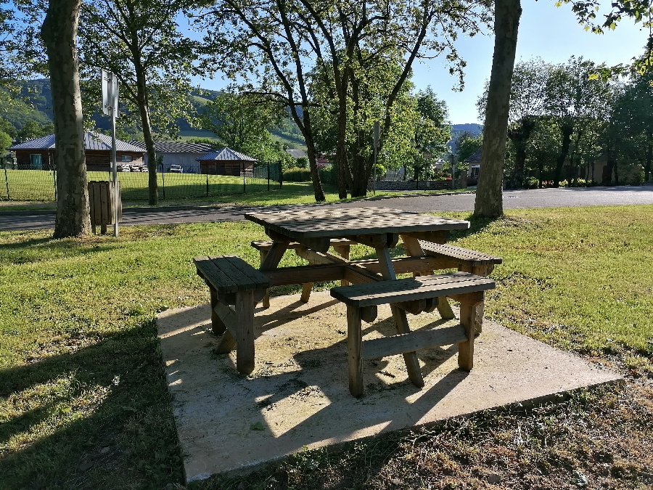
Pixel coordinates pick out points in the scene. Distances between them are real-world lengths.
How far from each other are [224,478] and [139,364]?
5.88 feet

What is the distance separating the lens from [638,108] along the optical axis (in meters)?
44.9

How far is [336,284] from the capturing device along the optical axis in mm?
6152

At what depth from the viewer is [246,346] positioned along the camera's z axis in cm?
336

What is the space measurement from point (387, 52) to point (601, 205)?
12.2m

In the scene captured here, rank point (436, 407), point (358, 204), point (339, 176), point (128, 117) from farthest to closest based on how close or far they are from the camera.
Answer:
1. point (339, 176)
2. point (128, 117)
3. point (358, 204)
4. point (436, 407)

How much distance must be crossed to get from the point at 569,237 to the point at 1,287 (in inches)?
358

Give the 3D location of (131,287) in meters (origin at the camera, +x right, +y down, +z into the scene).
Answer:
(-2.42, 0.52, 5.95)

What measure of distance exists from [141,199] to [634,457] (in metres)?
21.7

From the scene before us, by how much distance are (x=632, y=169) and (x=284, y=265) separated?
55019 mm

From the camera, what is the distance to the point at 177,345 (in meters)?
3.99

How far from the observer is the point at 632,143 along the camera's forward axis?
46.6 meters

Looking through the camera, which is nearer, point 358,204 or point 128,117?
point 358,204

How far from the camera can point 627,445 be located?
2.59 metres

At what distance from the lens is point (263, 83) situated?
71.6 feet

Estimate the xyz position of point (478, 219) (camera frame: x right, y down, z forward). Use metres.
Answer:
(3.33, -0.56, 10.50)

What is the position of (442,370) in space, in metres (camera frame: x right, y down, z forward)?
(0.84, 0.91, 3.47)

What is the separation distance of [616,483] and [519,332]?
2046 mm

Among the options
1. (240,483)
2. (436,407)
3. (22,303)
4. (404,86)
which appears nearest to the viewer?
(240,483)

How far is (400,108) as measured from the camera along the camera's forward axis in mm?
25094

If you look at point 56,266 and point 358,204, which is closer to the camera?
point 56,266

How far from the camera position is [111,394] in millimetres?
3250

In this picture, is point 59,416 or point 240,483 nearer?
point 240,483
